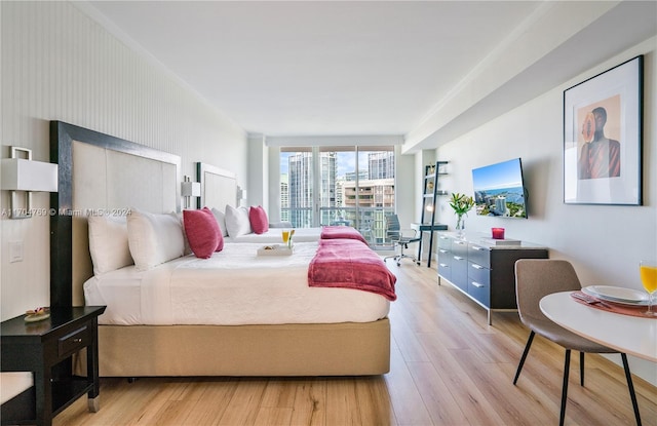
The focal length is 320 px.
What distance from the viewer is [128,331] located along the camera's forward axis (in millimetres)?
2115

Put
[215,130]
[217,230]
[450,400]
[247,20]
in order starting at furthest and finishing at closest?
[215,130] > [217,230] > [247,20] > [450,400]

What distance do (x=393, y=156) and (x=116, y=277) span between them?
20.8 ft

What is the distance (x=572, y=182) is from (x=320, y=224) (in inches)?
211

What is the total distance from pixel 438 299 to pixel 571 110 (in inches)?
97.2

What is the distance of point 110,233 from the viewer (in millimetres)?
2273

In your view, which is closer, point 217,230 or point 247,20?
point 247,20

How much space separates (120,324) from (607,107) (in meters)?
3.86

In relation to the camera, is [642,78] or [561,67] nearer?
[642,78]

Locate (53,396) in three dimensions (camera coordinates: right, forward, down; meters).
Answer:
(-1.55, 1.78, 1.04)

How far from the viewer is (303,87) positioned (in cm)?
394

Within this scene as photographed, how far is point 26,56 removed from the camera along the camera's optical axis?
1.84m

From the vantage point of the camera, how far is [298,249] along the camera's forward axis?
3.20 metres

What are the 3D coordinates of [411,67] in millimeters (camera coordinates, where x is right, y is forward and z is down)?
(883, 3371, -1557)

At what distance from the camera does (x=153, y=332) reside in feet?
6.95

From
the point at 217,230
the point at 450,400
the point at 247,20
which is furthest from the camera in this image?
the point at 217,230

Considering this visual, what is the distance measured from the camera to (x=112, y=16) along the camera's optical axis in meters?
2.44

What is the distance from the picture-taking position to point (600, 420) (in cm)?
178

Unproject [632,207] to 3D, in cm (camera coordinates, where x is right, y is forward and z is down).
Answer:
(215, 223, -4)

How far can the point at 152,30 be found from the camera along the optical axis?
2.62m

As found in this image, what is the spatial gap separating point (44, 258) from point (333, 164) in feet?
19.8

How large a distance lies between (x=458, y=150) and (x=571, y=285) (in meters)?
3.68

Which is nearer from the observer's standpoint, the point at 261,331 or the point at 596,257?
the point at 261,331
